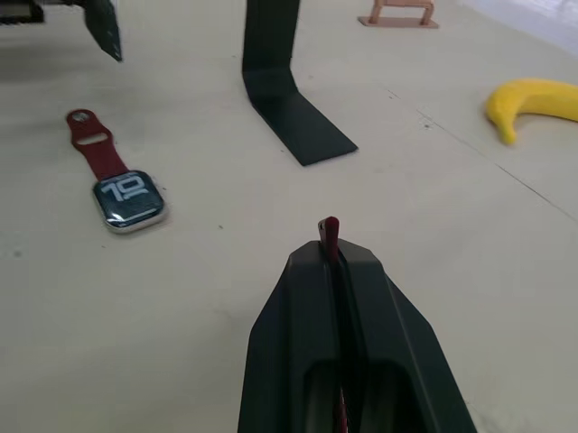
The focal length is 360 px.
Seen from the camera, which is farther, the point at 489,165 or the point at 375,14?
the point at 375,14

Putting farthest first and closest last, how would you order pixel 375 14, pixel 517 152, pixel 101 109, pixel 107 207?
pixel 375 14 → pixel 517 152 → pixel 101 109 → pixel 107 207

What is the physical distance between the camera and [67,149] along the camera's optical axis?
0.811 feet

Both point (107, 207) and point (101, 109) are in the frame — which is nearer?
point (107, 207)

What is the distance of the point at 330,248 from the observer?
0.084 meters

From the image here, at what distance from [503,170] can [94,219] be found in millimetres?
326

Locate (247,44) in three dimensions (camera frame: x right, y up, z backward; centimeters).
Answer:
(-3.6, 14.7, -30.4)

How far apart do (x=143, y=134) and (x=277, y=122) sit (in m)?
0.110

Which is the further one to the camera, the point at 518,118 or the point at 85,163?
the point at 518,118

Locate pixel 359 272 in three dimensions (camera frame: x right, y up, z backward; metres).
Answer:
(0.015, -0.012, -0.075)

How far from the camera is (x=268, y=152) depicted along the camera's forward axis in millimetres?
281

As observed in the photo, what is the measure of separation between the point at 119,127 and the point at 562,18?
820 millimetres

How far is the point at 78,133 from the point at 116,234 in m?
0.102

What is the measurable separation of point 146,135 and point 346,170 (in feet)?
0.513

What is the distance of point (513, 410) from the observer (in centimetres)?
17.2

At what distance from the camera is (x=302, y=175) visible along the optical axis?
269mm

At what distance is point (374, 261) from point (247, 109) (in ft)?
0.882

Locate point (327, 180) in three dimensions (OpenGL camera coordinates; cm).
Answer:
(2.9, 2.6, -26.9)

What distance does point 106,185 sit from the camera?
21.6 cm

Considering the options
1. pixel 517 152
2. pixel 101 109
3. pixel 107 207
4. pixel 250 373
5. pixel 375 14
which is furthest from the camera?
pixel 375 14

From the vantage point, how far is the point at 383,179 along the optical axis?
0.279m

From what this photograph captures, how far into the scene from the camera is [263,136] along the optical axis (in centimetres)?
29.6

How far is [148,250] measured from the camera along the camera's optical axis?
0.671ft
